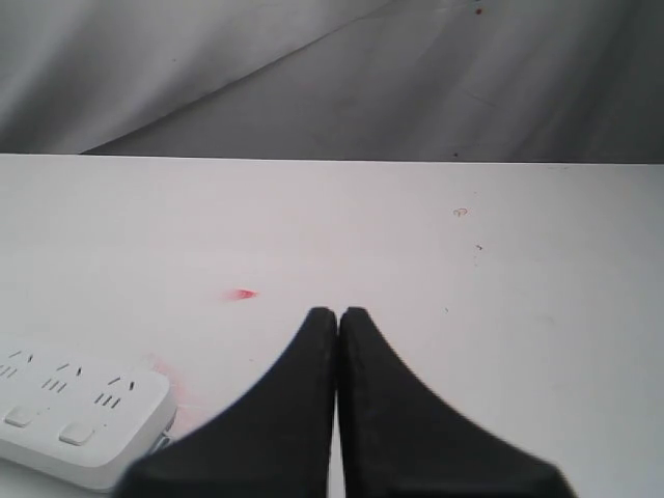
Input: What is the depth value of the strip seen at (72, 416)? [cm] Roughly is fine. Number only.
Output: 30
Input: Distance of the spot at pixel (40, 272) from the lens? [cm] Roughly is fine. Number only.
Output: 48
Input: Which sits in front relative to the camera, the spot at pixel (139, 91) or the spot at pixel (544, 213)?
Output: spot at pixel (544, 213)
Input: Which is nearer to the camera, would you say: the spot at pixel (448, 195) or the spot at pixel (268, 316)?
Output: spot at pixel (268, 316)
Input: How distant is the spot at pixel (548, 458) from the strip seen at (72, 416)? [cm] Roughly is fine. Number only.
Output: 28
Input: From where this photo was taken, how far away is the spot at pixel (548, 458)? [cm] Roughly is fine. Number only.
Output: 30
